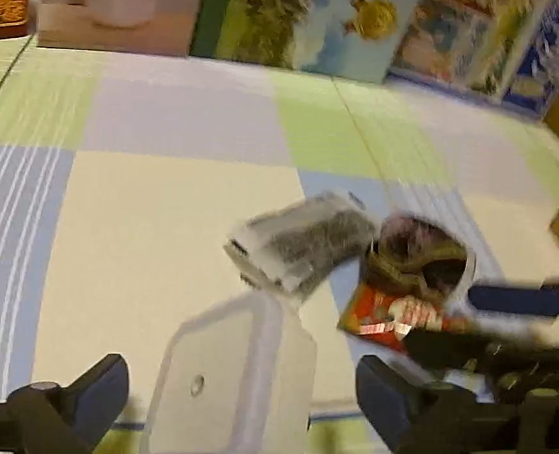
Q1. What depth would a depth sensor at the camera report for the point at 550,199? (Unit: cm) Tell me briefly.
A1. Looking through the camera, the point at 550,199 is about 43.8 cm away.

Q2. What depth would a depth sensor at the camera report for the point at 133,289? (Unit: cm) Tell me briefly.
A2. Looking through the camera, the point at 133,289 is about 21.7 cm away.

Q3. What depth would a depth sensor at the camera report for the point at 130,207? (Unit: cm) Tell me briefly.
A3. Looking through the camera, the point at 130,207 is about 25.4 cm away.

Q4. What depth would a depth sensor at the camera report for the point at 258,29? (Unit: cm) Tell me briefly.
A4. Looking through the camera, the point at 258,29 is about 40.1 cm away.

